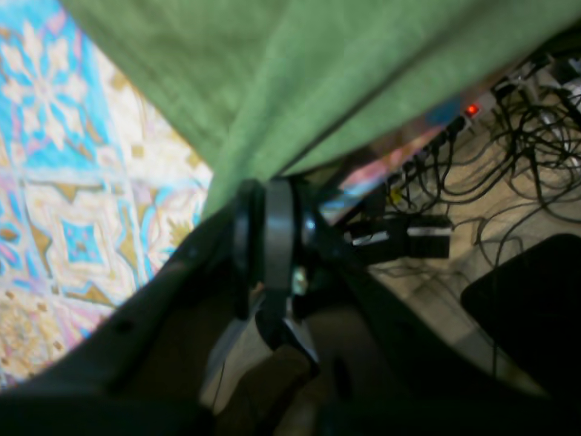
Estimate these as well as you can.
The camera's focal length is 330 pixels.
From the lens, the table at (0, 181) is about 201 millimetres away.
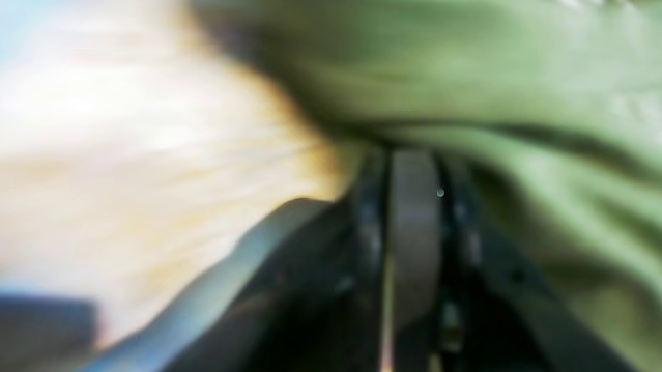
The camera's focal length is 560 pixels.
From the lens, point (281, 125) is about 140 millimetres away.
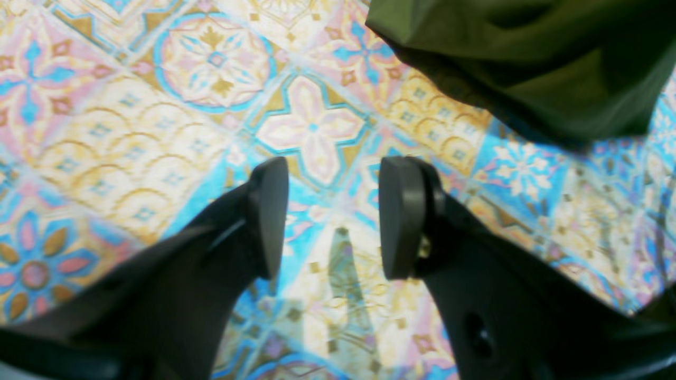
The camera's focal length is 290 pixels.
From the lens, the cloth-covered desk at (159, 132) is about 196 millimetres away.
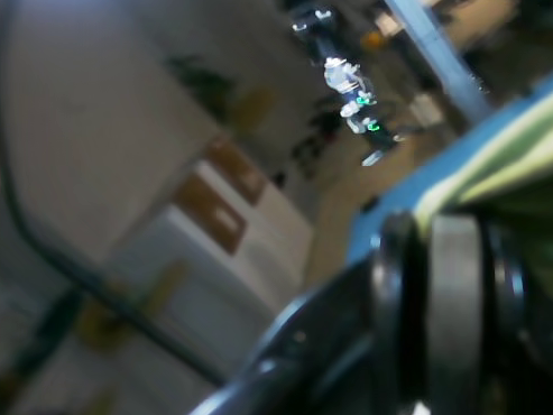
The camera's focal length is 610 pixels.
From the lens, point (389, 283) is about 91 millimetres away.
